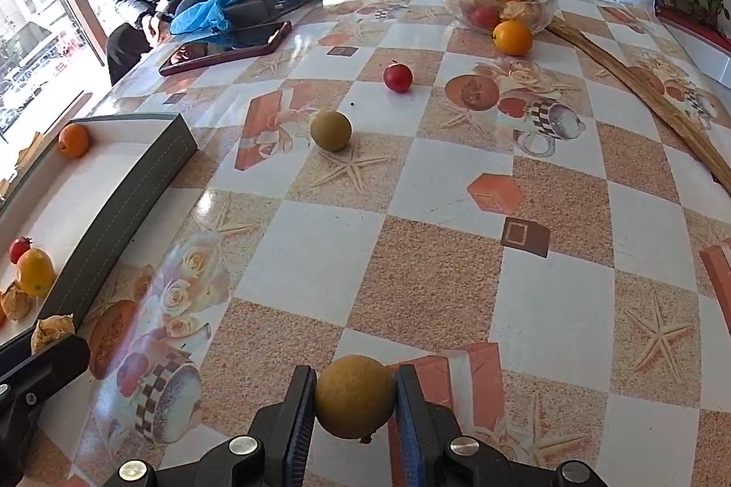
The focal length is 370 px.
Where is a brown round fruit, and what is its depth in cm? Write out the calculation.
Position in the image: (331, 129)
Edges: (309, 131), (352, 131)
Span in pixels = 352 - 309 = 43 px
Physical span ~ 2.6 cm
Distance = focal length * physical span / span in pixels = 370 * 2.6 / 43 = 22.4 cm
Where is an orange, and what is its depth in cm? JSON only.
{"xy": [513, 37], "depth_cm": 24.2}
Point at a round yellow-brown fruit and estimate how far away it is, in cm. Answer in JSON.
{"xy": [355, 394], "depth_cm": 10.1}
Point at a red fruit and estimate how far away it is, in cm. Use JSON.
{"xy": [397, 77], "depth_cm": 23.5}
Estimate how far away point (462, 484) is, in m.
0.07
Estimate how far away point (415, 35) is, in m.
0.29
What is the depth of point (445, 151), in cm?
21.0
